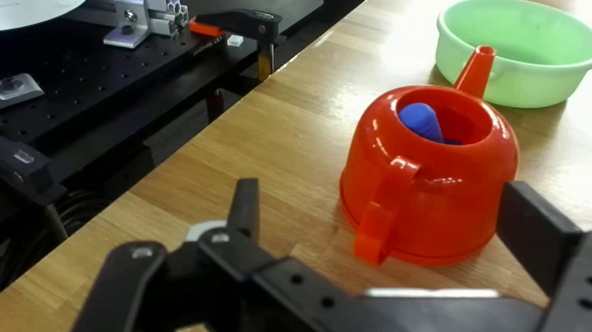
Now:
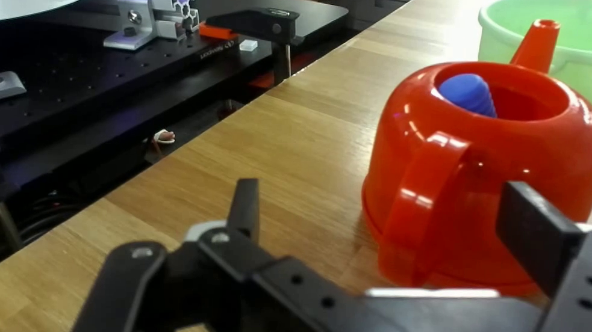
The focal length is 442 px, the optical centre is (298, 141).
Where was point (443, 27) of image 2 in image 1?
[407, 18]
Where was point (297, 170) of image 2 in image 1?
[285, 164]
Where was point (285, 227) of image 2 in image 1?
[279, 213]
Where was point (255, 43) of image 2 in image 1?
[241, 39]
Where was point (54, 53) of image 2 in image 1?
[58, 51]
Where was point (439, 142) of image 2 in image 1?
[400, 164]
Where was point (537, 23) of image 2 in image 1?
[478, 50]
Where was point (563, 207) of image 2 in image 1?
[482, 207]
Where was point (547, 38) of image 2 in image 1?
[485, 63]
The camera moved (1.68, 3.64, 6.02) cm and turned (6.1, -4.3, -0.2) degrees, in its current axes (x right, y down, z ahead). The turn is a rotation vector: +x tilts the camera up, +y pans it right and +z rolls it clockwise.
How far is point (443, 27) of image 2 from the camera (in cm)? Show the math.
Same point in image 1: (407, 18)
Lens distortion: small
Corrected for the turn = (407, 18) rotated by (-6.1, 4.3, 0.2) degrees = (440, 66)
Parallax in y = 66 - 27 = 39 px
Pixels from centre = 66 - 141 = -75 px
Depth = (focal length * move down - pixels from centre * move ahead) / parallax = (442 * 3.64 - (-75) * 6.02) / 39 = (1608.88 - (-451.5)) / 39 = 2060.38 / 39 = 52.8 cm
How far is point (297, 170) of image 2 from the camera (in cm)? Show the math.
Same point in image 1: (285, 164)
Lens distortion: small
Corrected for the turn = (285, 164) rotated by (-6.1, 4.3, 0.2) degrees = (318, 212)
Parallax in y = 212 - 170 = 42 px
Pixels from centre = 212 - 141 = 71 px
Depth = (focal length * move down - pixels from centre * move ahead) / parallax = (442 * 3.64 - 71 * 6.02) / 42 = (1608.88 - 427.42) / 42 = 1181.46 / 42 = 28.1 cm
